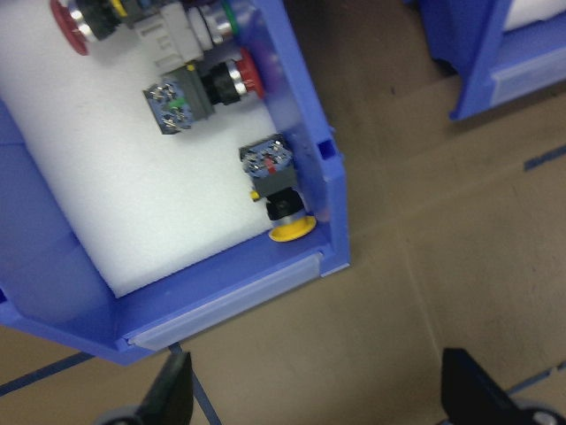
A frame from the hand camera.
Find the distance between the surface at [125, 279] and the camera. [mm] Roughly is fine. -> 330
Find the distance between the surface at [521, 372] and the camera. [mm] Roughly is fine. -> 436
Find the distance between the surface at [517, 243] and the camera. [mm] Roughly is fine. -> 402
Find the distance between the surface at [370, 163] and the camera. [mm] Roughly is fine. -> 365
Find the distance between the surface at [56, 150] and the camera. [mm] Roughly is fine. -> 296
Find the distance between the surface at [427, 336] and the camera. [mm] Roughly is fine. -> 411
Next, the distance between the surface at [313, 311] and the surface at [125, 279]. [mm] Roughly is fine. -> 171
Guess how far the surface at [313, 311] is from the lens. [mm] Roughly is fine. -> 388
